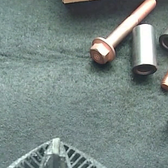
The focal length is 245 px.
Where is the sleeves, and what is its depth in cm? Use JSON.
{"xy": [143, 49], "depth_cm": 16.8}
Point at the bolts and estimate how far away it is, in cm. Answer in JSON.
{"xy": [126, 27], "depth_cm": 17.8}
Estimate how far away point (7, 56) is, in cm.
16.9
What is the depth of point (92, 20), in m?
0.189
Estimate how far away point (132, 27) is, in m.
0.180
